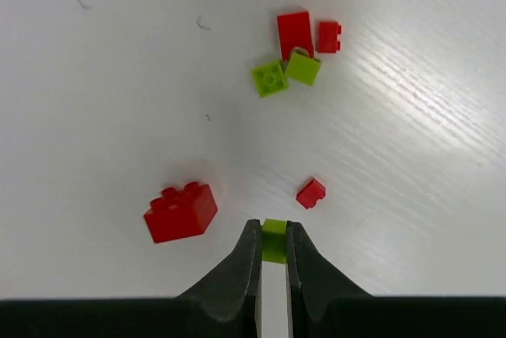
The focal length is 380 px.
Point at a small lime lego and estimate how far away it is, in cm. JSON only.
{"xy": [273, 228], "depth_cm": 14.2}
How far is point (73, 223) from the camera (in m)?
0.26
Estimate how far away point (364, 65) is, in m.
0.20
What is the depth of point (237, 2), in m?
0.20
